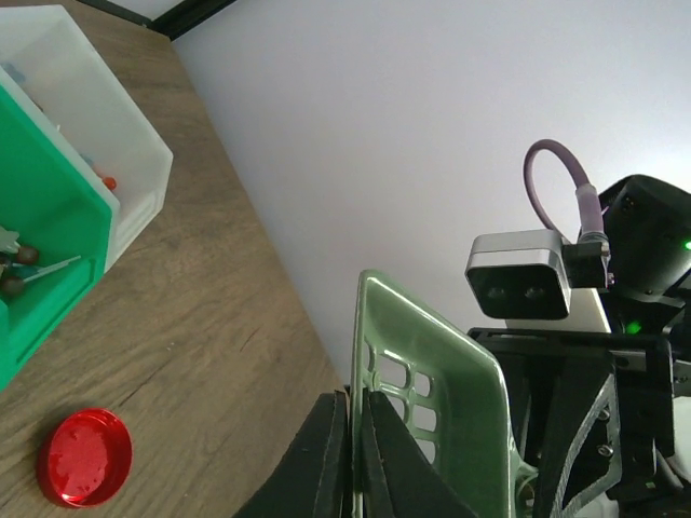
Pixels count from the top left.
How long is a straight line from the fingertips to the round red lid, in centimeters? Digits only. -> 29.6
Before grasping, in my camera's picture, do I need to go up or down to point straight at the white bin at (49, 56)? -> up
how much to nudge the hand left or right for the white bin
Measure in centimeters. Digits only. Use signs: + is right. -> -25.3
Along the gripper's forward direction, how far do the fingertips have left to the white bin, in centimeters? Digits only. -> 31.9
